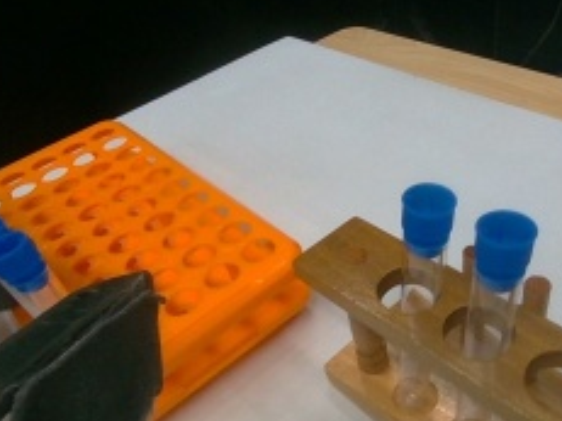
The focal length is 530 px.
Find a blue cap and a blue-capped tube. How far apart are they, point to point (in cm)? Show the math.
Blue cap: at (429, 198), depth ≈ 15.7 cm
Blue-capped tube: at (507, 232), depth ≈ 14.3 cm
Difference in the image plane ≈ 2.2 cm
Depth difference = 15.7 − 14.3 = 1.4 cm
Total distance = √(difference in the image plane² + depth difference²) = √(2.2² + 1.4²) = 2.6 cm
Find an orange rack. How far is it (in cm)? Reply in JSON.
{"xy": [117, 210], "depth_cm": 31.3}
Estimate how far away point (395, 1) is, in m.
1.524
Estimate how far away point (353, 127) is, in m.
0.442
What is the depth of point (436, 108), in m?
0.447
